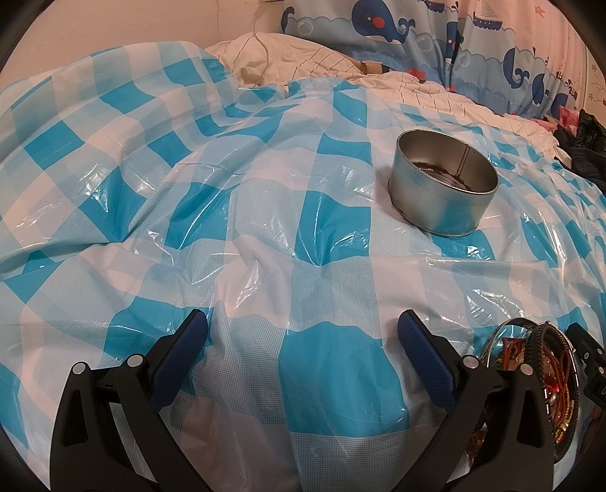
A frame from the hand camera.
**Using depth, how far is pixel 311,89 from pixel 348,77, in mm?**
Approx. 422 mm.

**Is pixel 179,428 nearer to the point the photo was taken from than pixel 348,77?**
Yes.

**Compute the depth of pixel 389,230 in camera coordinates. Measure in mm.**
Approx. 165 mm.

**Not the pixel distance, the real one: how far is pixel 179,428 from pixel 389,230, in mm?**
Approx. 178 mm.

